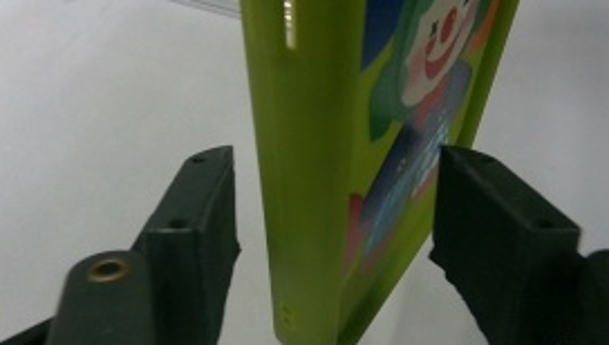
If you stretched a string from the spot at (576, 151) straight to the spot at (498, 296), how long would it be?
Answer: It's about 16.6 cm.
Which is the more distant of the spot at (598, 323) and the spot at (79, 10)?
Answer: The spot at (79, 10) is the farther one.
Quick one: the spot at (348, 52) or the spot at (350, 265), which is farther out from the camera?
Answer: The farther one is the spot at (350, 265).
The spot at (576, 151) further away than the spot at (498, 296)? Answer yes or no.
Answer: yes
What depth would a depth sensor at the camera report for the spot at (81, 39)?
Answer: About 23.1 cm.
